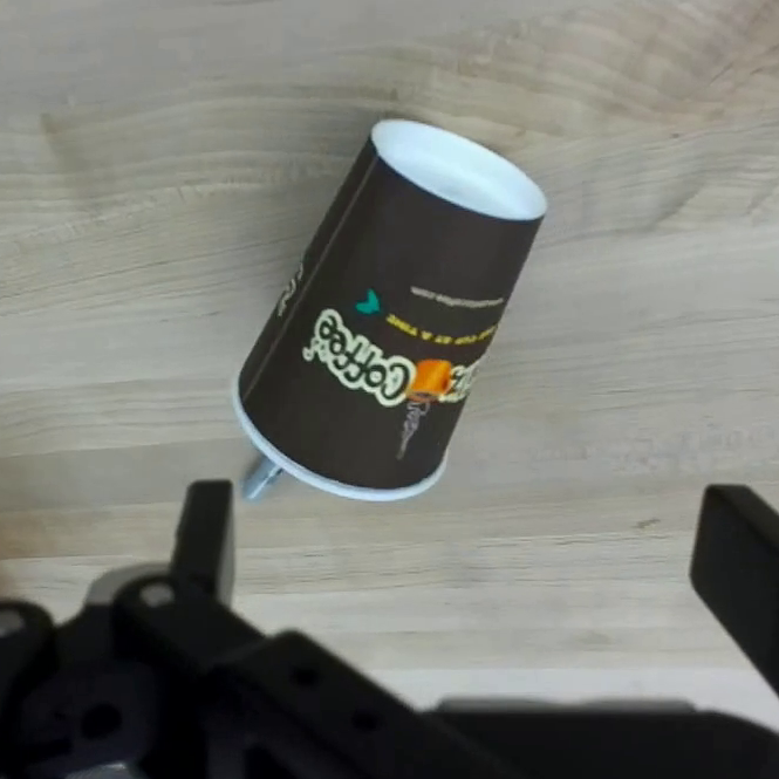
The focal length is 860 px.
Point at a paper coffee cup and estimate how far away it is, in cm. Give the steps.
Pixel: (371, 347)
Opposite edges: (315, 485), (455, 135)
Span in the image = sqrt((455 - 315)^2 + (485 - 135)^2) = 377 px
Actual span: about 12.0 cm
Distance = focal length * actual span / span in the image = 860 * 12.0 / 377 = 27.4 cm
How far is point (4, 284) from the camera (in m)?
0.366
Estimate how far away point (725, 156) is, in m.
0.287
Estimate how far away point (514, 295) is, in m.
0.337
